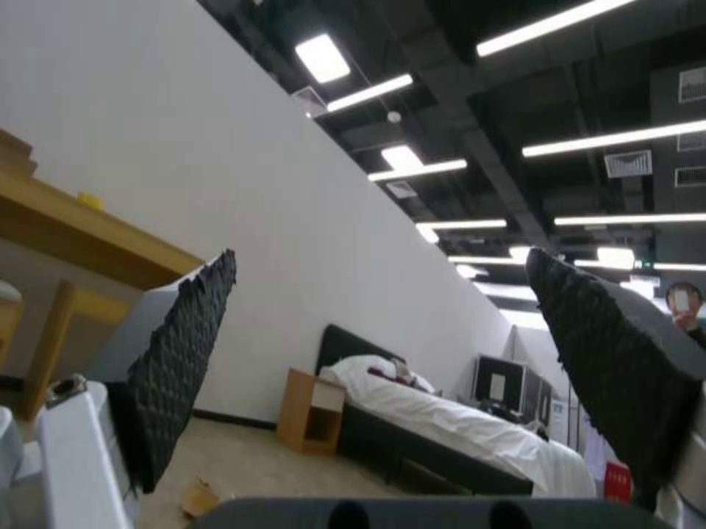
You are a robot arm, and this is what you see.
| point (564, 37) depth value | 3.67 m |
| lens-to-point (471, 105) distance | 4.75 m |
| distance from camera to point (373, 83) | 5.02 m |
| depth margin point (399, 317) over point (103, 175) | 2.19 m |
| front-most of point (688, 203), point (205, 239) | point (205, 239) |
